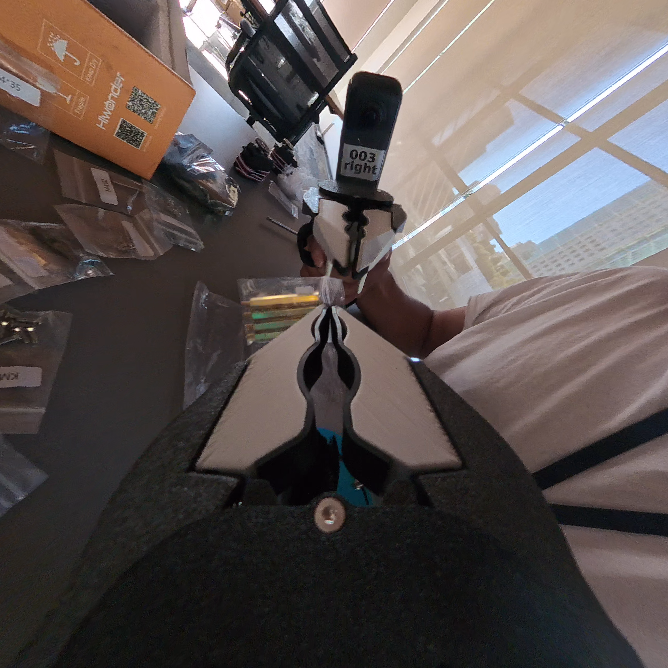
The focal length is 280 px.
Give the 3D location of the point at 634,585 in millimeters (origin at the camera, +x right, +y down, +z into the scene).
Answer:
(235, 197, 219)

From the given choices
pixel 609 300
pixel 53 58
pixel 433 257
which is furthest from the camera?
pixel 433 257

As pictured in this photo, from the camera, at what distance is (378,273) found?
0.32 m

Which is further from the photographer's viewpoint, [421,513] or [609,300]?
[609,300]

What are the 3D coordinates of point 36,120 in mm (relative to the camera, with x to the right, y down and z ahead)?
(-189, -135, 178)

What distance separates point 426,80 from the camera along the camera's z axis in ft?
11.27

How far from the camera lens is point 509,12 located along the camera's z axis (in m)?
2.80

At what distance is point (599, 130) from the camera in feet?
6.23

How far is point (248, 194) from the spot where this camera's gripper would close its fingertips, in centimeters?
30.3

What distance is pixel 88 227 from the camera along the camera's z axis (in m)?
0.18

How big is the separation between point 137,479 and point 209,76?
3337 millimetres

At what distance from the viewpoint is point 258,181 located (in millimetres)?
402

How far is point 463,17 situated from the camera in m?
3.29

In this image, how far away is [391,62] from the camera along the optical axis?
13.570ft

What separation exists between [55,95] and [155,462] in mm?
257

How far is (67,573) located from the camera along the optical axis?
11.2 cm

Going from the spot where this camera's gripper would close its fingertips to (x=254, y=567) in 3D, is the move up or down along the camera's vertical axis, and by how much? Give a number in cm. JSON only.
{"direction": "down", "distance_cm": 5.2}

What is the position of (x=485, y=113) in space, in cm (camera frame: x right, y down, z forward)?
(143.1, -207.9, 264.7)

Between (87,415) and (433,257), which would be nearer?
(87,415)

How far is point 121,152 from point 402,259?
2.89 metres

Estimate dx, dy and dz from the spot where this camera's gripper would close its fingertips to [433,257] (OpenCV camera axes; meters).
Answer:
(0.933, -0.703, 2.479)

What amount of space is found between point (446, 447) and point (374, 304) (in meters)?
0.37

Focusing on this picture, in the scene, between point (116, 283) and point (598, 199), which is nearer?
point (116, 283)

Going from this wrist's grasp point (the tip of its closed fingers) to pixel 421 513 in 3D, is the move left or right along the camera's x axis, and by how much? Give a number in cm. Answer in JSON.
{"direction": "right", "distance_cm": 1.6}

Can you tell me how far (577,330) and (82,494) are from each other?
437 mm

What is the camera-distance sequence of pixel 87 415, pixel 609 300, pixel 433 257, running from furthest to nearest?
1. pixel 433 257
2. pixel 609 300
3. pixel 87 415

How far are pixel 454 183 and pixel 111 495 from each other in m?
3.22
